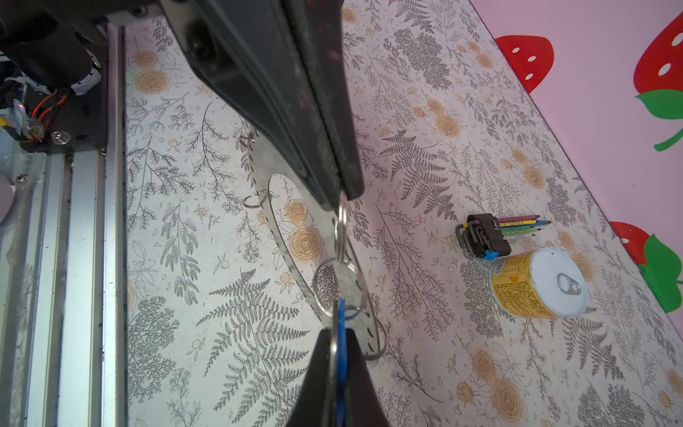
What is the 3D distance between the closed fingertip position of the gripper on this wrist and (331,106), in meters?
0.082

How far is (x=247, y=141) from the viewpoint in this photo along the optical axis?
0.317 m

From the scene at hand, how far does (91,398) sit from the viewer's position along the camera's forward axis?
0.666ft

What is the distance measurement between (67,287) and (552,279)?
0.505m

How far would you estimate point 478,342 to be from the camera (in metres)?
0.292

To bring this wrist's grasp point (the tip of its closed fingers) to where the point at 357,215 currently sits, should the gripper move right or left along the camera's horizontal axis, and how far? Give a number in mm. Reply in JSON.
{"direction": "right", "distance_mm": 27}

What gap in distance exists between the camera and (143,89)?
12.39 inches

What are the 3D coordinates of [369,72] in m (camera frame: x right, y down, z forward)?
(0.056, -0.222, 0.419)

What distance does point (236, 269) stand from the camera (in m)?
0.262

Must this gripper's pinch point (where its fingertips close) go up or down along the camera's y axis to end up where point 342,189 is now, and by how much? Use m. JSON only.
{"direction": "up", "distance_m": 0.056}

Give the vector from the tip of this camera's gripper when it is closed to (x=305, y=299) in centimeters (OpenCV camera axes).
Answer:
(-3.4, 4.5, 17.2)

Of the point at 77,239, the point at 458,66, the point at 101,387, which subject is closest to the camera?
the point at 101,387

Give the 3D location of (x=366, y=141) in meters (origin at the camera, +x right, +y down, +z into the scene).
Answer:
(0.044, -0.094, 0.363)

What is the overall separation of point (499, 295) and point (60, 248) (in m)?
0.493

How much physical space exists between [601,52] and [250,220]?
0.640 meters

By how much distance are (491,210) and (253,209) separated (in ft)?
1.145

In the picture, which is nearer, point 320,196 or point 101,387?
point 320,196

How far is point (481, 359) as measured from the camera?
0.937 ft

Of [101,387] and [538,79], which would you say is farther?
[538,79]

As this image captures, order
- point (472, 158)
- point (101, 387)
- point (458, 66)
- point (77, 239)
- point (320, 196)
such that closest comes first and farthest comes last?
point (320, 196), point (101, 387), point (77, 239), point (472, 158), point (458, 66)

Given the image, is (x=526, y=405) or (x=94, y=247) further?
(x=526, y=405)

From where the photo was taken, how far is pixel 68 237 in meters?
0.243

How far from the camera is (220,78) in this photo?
3.34 inches

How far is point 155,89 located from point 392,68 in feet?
1.224

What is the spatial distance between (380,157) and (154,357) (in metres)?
0.338

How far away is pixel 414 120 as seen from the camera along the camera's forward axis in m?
0.401

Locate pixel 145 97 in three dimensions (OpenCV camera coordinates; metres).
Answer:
(-0.250, -0.134, 0.311)
